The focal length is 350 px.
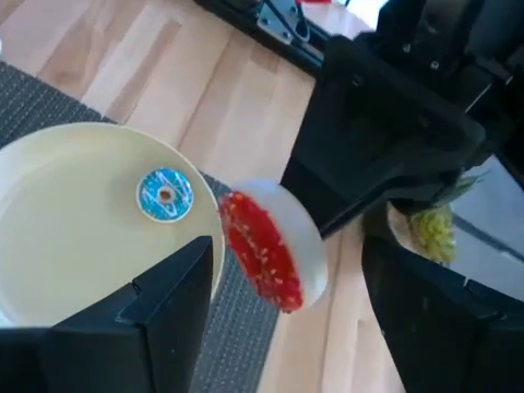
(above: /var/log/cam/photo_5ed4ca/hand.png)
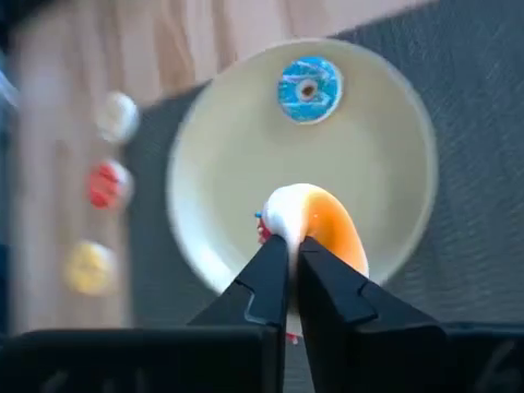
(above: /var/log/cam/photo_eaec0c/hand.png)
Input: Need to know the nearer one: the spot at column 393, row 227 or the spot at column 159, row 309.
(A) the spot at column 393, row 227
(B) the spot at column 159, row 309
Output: A
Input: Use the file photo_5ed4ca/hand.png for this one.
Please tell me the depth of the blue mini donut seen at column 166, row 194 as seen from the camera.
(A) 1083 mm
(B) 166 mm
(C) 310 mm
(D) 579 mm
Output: C
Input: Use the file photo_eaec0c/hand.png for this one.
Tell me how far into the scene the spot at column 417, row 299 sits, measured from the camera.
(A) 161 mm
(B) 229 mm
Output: B
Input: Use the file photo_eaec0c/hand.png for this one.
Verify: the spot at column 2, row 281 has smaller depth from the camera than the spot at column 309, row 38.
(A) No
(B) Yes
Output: A
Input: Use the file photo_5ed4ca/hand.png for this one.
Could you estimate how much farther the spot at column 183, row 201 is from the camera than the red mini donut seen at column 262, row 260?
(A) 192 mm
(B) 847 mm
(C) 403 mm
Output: A
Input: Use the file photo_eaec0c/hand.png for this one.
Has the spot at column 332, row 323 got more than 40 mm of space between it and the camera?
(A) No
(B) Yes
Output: B
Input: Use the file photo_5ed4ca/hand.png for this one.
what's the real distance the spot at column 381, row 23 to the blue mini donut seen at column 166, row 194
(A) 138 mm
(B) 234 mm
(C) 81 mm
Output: B
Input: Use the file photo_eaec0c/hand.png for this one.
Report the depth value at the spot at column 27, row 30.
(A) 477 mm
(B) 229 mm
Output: A
